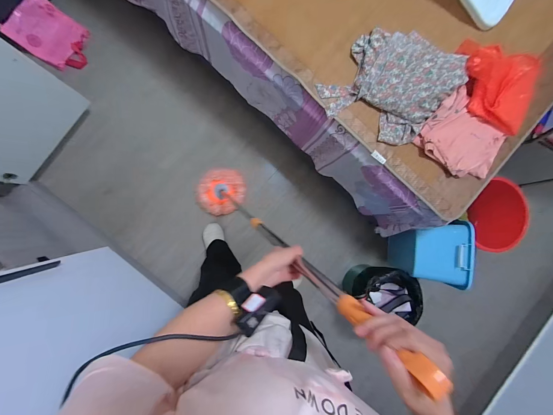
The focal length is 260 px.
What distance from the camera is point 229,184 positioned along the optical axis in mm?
1193

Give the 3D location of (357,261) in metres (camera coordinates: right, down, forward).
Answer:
(0.432, 0.289, 1.361)

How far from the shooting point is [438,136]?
798 mm

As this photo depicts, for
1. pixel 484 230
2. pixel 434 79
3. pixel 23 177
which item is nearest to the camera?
pixel 434 79

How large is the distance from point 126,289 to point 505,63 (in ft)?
5.149

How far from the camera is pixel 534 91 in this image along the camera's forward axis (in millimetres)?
802

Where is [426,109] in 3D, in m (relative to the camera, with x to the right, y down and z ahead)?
(0.460, -0.298, 0.782)

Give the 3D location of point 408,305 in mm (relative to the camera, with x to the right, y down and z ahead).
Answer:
(573, 425, 1108)

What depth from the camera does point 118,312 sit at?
3.377ft

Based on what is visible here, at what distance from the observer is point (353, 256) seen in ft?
4.487

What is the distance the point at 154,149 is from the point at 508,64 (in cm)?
147.4

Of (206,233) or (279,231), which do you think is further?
(279,231)

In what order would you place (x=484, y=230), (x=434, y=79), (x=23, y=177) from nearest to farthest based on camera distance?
(x=434, y=79), (x=23, y=177), (x=484, y=230)

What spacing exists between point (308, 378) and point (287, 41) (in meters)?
0.851

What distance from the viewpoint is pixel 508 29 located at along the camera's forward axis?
97.6 cm

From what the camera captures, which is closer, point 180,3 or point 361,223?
point 180,3

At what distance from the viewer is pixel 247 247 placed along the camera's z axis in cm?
124.7

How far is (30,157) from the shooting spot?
0.994m

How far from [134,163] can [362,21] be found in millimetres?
1193

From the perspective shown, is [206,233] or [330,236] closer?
[206,233]

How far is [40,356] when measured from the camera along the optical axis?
0.799 m

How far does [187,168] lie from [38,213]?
638 millimetres

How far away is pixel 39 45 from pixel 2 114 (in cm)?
45.5
